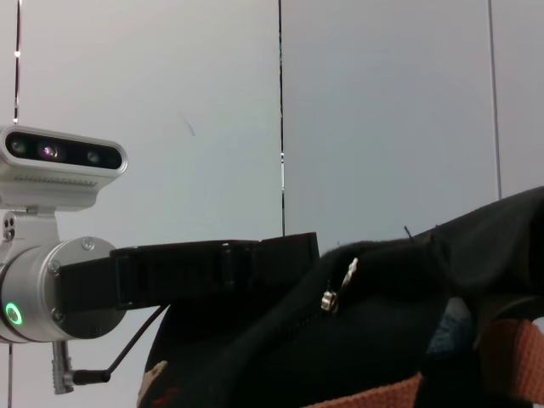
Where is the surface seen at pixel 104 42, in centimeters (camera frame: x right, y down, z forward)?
(-23.6, -22.2, 70.6)

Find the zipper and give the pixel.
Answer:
(329, 301)

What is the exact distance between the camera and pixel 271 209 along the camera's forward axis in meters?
0.808

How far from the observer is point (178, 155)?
745mm

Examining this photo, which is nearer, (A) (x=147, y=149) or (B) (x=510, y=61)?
(B) (x=510, y=61)

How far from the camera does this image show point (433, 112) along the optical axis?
58.9 centimetres

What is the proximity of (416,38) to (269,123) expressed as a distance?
27.3cm

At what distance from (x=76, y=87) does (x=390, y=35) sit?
1.353 feet

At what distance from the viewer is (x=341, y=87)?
708 mm

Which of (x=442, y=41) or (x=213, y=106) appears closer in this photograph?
(x=442, y=41)

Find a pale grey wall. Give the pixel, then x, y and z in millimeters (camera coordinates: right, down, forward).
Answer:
(383, 110), at (133, -119, 648)

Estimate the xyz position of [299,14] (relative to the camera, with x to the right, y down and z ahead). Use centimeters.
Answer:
(3.3, -28.8, 78.1)

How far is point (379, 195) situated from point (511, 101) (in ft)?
0.639

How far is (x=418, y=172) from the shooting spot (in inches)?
23.80

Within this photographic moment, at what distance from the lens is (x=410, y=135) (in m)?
0.615

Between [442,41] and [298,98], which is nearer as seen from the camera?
[442,41]

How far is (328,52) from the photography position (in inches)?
28.70

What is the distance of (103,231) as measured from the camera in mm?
700

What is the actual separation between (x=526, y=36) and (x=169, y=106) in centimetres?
46.4
